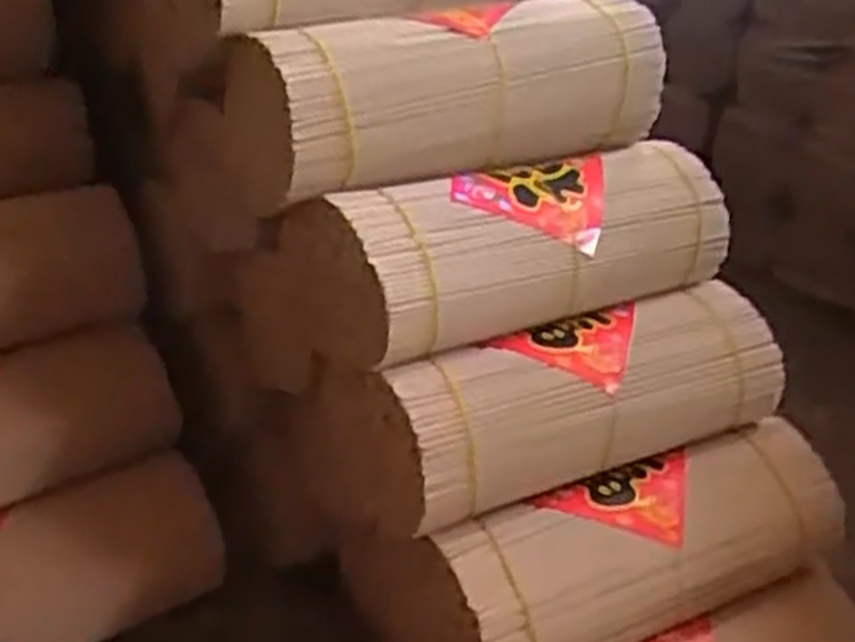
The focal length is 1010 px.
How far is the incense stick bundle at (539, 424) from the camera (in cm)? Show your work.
Opposite edges: (304, 470), (780, 358)
Actual size: about 37.4 cm
Size in pixels = sqrt((780 - 304)^2 + (470 - 358)^2) = 489 px
Distance from the camera = focal length * actual size / size in pixels = 1010 * 37.4 / 489 = 77.2 cm
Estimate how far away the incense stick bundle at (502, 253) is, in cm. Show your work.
Opposite edges: (295, 299), (717, 185)
Actual size: about 33.2 cm
Size in pixels = sqrt((717 - 295)^2 + (299 - 185)^2) = 437 px
Distance from the camera = focal length * actual size / size in pixels = 1010 * 33.2 / 437 = 76.7 cm
